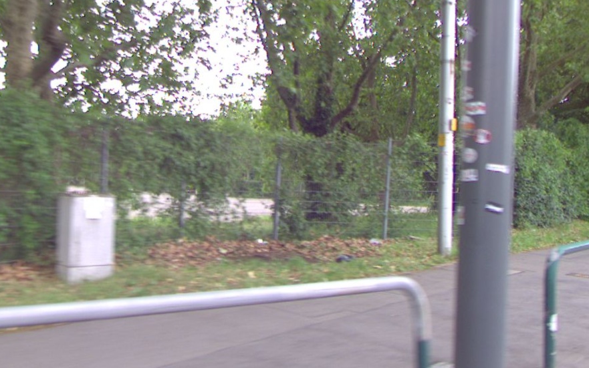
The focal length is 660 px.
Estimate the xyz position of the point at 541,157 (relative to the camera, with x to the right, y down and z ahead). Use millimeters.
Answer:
(6248, -660, 18741)

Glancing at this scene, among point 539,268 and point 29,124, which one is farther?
point 539,268

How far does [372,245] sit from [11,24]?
7.84m

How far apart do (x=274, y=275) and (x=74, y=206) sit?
107 inches

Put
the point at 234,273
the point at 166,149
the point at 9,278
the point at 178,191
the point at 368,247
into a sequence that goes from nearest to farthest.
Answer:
the point at 9,278 → the point at 234,273 → the point at 166,149 → the point at 178,191 → the point at 368,247

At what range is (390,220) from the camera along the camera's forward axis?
48.3 ft

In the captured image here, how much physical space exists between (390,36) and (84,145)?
11118 mm

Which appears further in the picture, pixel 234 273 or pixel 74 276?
pixel 234 273

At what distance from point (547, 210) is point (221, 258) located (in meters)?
11.2

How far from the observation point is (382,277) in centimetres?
909

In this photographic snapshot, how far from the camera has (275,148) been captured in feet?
43.8

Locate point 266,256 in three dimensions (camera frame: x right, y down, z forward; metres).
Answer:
(-0.50, 1.19, 11.42)

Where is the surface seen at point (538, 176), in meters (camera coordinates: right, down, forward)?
(5.97, -0.19, 18.14)

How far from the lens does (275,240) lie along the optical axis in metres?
13.2

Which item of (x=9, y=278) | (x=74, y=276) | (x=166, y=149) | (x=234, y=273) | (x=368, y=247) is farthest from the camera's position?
(x=368, y=247)

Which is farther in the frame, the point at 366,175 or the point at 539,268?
the point at 366,175

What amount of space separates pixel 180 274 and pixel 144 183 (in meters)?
2.64

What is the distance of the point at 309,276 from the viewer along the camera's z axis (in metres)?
8.65

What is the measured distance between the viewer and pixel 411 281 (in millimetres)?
8864

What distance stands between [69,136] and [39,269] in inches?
69.8

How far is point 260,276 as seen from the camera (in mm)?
8162

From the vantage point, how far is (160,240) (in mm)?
10740

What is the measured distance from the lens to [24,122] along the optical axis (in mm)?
7138
